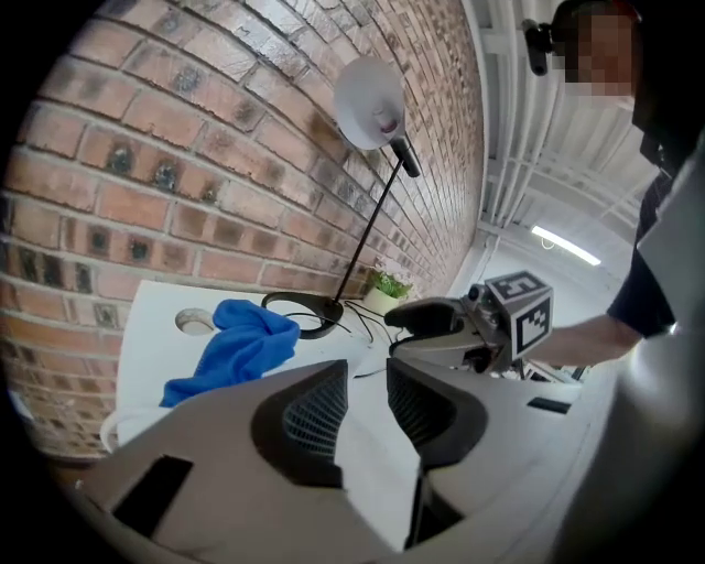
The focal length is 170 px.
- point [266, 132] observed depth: 194 millimetres.
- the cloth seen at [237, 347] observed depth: 143 millimetres.
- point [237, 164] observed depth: 190 millimetres.
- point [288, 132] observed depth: 217 millimetres.
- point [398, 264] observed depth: 611 millimetres.
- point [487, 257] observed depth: 2923 millimetres.
